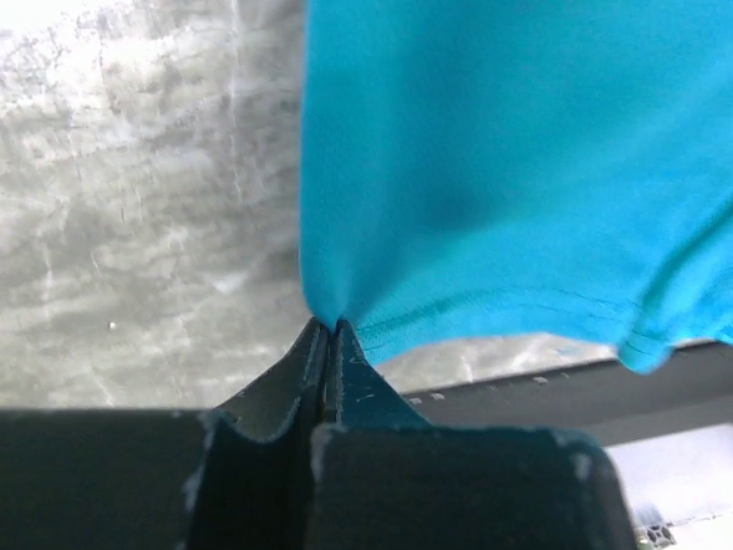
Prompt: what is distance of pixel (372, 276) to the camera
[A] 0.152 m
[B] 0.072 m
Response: A

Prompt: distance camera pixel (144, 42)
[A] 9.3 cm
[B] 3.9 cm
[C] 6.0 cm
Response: A

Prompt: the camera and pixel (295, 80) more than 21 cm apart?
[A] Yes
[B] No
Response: B

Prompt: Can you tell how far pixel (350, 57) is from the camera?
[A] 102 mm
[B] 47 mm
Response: A

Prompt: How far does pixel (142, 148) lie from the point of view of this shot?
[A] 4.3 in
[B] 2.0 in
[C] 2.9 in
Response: A

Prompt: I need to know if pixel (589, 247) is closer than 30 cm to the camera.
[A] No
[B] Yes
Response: B

